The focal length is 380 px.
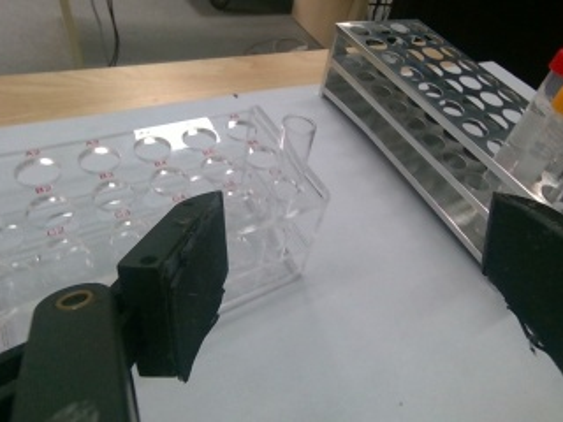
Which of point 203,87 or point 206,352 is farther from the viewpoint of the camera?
point 203,87

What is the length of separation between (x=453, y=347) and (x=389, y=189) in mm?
134

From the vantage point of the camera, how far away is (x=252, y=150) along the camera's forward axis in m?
0.204

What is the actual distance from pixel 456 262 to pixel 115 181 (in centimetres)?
22.5

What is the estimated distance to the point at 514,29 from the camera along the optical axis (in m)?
1.015

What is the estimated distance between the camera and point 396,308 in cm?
23.5

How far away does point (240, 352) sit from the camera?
20.4cm

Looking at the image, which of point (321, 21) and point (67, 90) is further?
point (321, 21)

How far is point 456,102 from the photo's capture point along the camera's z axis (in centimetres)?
26.9

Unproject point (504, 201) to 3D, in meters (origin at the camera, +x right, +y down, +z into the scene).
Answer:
(0.052, -0.002, 0.085)

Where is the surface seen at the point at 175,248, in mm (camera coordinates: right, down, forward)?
(-19, 7, 71)

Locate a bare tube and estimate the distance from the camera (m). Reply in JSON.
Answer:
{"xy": [296, 153], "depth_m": 0.173}

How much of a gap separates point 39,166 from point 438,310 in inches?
9.10

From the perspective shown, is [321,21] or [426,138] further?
[321,21]

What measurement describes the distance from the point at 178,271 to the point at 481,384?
211 mm

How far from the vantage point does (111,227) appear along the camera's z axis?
161 millimetres

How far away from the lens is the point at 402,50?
31.3cm

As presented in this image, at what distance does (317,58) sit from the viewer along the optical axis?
0.482m
